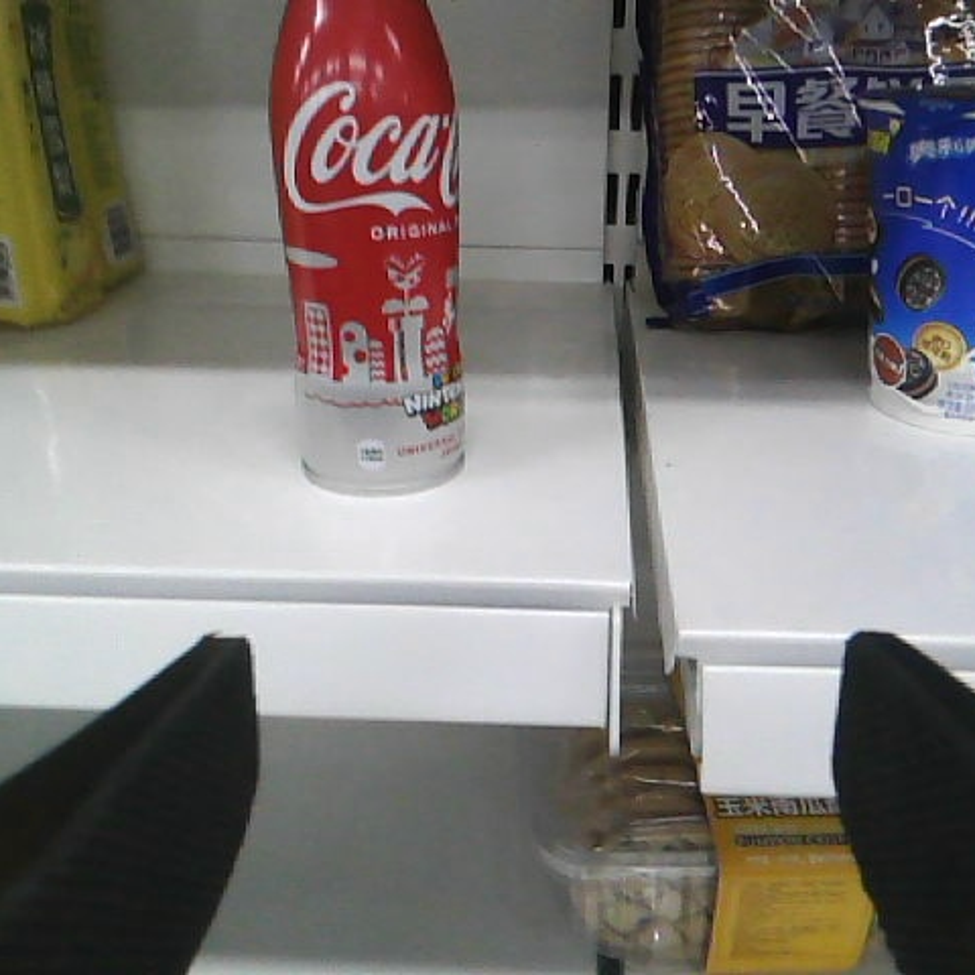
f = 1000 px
The gripper should point straight at the coke. How far must it move in each in-plane direction? In meters, please. Number only. Use signs: + is right and down.
[-0.047, -0.066]
Quick check: fingertips to the coke, along the approach axis, how far? In meters, please. Number only.
0.175
